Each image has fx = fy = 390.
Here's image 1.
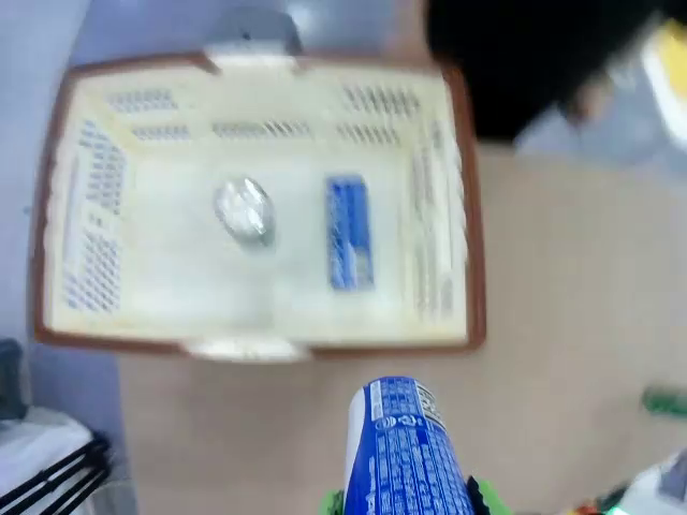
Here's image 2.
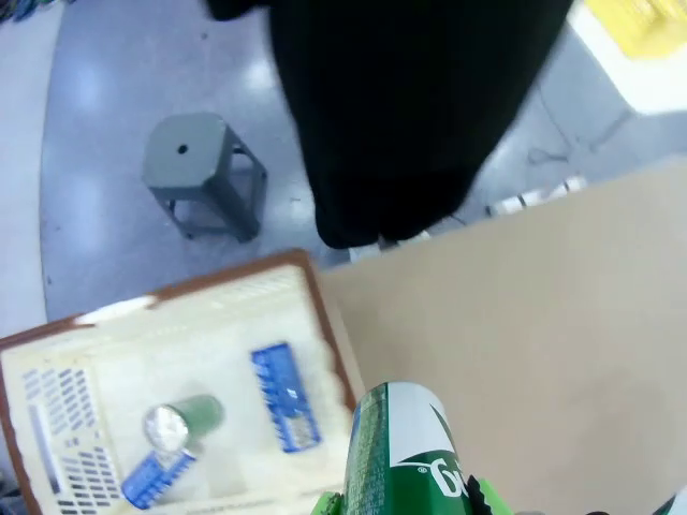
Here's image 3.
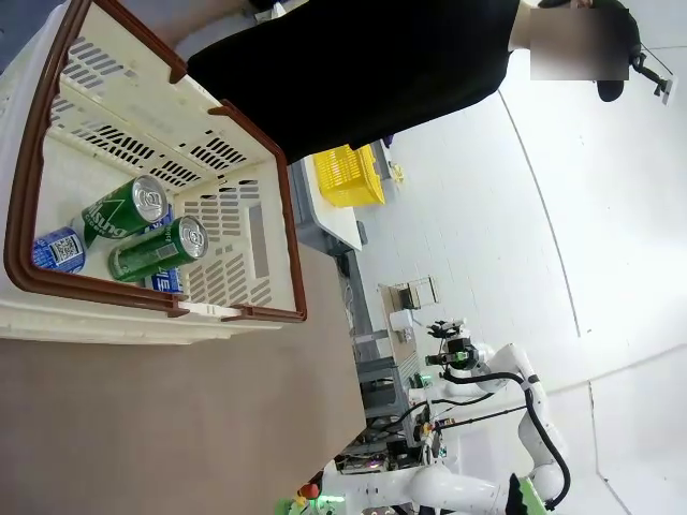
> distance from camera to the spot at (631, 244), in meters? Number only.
2.971
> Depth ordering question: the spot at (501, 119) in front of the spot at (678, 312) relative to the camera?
no
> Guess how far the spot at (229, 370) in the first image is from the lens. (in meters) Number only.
0.495
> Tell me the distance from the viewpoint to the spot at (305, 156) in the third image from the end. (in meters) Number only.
0.461
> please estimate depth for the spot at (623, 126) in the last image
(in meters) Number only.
3.088
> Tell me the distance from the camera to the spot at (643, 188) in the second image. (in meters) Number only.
0.541
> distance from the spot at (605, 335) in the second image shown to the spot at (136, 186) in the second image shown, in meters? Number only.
1.775
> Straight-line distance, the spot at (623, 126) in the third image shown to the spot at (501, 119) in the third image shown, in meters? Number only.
1.344
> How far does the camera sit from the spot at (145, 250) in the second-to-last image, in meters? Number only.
1.562
